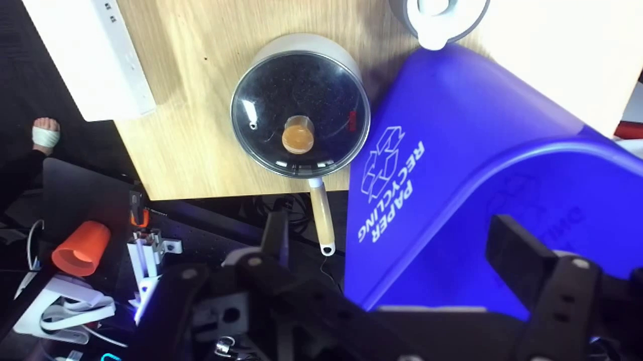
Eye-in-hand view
Measured from the camera, the closer of point 324,125 and point 518,298 is point 518,298.
Measured from the camera, the closer of point 120,90 and point 278,325 is point 278,325.
Measured from the camera, the closer of point 569,127 and point 390,56 is point 569,127.
The depth at point 359,46 is 47.1 cm.
distance from point 518,298 to point 324,125 is roughly 33.4 cm
